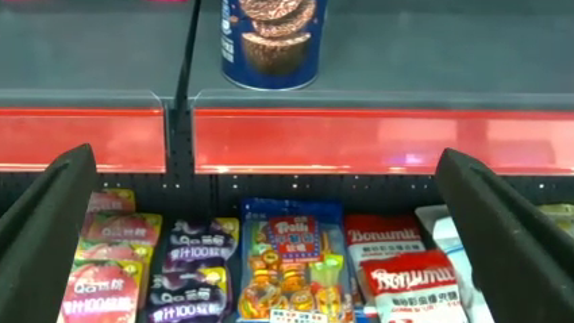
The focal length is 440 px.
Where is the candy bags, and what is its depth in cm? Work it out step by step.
Pixel: (297, 268)
Edges: (244, 268), (349, 274)
Size in pixels = sqrt((349 - 244)**2 + (274 - 268)**2) = 105 px
Physical size ~ 14.9 cm
Depth = focal length * physical size / size in pixels = 440 * 14.9 / 105 = 62.4 cm
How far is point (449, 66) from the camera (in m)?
0.300
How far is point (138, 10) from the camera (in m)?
0.376
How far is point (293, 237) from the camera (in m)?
0.663
